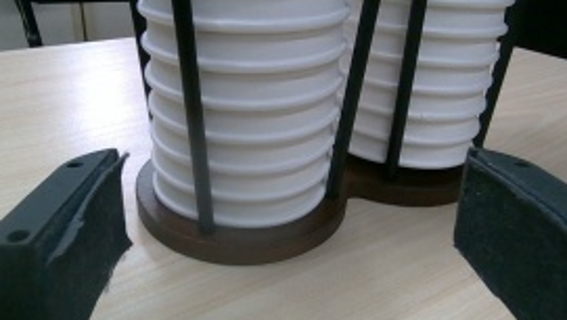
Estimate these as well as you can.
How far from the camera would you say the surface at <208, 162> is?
around 180 mm

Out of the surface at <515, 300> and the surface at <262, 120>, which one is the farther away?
the surface at <262, 120>

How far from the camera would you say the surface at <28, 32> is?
around 982 mm

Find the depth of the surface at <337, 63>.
around 188 mm

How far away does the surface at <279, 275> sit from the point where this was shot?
around 192 mm

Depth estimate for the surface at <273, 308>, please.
around 176 mm

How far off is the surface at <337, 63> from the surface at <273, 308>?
around 101 mm

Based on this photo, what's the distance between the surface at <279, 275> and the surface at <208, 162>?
around 56 mm

